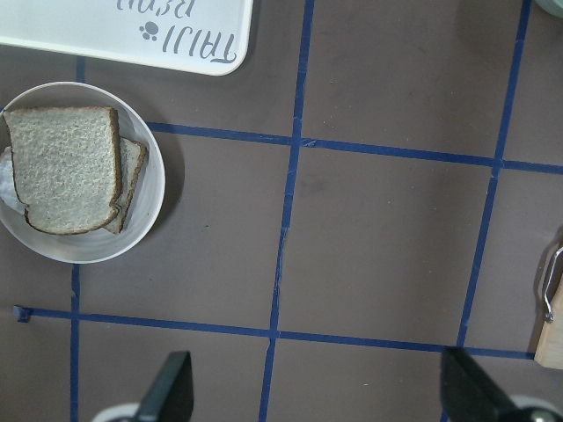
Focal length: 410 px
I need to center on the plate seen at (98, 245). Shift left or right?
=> Confirmed: left.
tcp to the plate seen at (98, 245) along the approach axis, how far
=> Looks like 31.1 centimetres.
